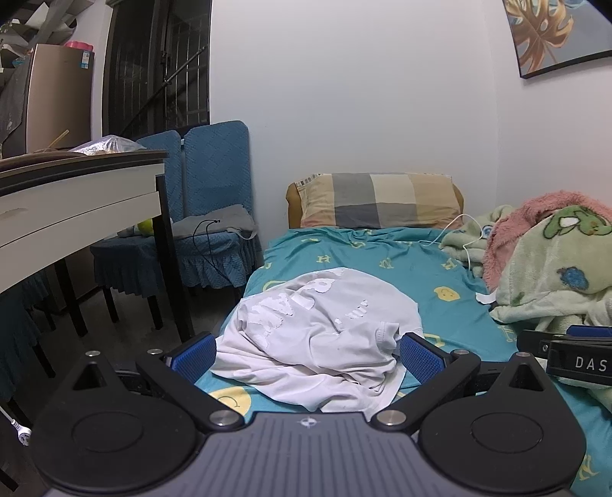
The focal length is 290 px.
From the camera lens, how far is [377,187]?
1149 millimetres

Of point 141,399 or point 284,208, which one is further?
point 284,208

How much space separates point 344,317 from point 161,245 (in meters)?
0.675

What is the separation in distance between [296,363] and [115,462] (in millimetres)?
353

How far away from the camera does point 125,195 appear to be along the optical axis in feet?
1.995

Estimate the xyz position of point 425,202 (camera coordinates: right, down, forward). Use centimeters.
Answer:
(48.8, -26.7, 110.6)

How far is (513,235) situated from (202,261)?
1.107 m

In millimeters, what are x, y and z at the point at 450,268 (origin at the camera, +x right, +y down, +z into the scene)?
(403, 7, 745)

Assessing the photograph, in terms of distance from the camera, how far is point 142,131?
57.05 inches

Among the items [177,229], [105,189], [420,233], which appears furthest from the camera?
[177,229]

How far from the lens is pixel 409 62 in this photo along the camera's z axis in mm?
1108

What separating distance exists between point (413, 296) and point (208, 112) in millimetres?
1399

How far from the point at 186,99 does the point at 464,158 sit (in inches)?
61.94

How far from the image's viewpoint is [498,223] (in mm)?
677

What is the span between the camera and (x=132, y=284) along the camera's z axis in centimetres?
110.7

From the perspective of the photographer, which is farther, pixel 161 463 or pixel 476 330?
pixel 476 330

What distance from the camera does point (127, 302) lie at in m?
1.434

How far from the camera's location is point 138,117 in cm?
141.3

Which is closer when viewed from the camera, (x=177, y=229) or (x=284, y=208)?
(x=177, y=229)

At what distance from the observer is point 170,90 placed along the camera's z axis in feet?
4.409

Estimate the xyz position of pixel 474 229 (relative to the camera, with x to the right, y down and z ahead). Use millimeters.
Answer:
(538, -120, 818)

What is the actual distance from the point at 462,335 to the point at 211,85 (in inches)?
62.83

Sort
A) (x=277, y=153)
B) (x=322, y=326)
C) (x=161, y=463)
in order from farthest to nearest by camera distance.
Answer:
(x=277, y=153) → (x=322, y=326) → (x=161, y=463)
